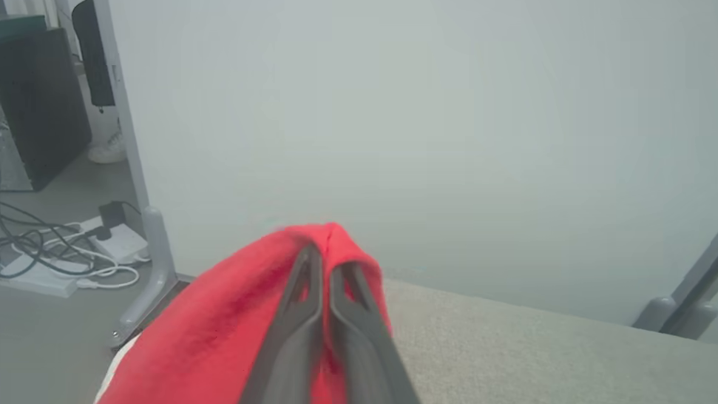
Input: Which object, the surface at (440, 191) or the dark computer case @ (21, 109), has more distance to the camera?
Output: dark computer case @ (21, 109)
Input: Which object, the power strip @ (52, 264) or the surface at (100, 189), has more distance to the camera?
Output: surface at (100, 189)
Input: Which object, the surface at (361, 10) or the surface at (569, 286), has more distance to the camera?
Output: surface at (569, 286)
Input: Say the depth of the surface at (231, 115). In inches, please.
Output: 23.2
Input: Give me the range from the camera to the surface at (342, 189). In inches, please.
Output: 24.5
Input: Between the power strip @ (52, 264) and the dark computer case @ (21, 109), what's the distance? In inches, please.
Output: 22.6
